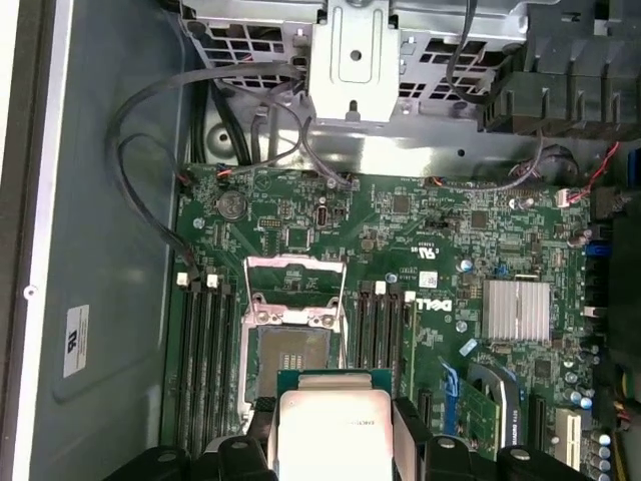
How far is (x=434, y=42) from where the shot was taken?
22.6cm

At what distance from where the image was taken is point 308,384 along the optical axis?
14.8 cm

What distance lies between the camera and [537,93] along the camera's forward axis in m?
0.22

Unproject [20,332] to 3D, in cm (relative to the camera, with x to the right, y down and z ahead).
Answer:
(-10.4, 3.0, 13.5)

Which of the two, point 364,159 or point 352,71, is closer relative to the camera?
point 352,71

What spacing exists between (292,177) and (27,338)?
7.65 inches

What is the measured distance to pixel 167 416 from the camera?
27.9 cm

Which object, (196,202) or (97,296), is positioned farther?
(196,202)

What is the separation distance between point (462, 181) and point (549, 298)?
0.338 ft

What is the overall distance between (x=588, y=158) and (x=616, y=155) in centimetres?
1.9

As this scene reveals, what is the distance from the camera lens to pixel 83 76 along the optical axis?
6.52 inches

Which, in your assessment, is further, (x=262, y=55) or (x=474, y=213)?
(x=474, y=213)

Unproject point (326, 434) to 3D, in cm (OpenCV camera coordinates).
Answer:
(0.2, 6.8, 14.3)

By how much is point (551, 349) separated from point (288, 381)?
9.02 inches

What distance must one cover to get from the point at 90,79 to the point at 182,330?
171 millimetres

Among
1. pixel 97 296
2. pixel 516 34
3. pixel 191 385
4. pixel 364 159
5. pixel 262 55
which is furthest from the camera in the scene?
pixel 364 159

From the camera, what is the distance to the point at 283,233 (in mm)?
289

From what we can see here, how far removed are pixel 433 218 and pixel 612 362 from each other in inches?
6.08

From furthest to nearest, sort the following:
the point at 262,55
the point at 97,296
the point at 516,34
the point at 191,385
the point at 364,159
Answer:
the point at 364,159 → the point at 191,385 → the point at 262,55 → the point at 516,34 → the point at 97,296

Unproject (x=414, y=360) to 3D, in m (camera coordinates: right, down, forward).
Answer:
(0.067, 0.083, 0.284)

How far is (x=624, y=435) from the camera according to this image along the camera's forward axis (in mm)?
269

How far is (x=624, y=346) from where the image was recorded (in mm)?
254

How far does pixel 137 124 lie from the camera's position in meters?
0.22
